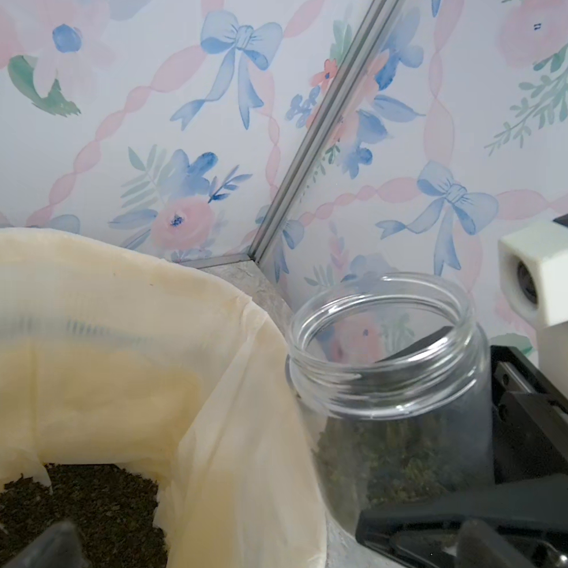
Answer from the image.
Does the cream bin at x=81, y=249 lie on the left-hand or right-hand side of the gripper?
left
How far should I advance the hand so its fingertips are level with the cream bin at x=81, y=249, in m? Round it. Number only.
0.21
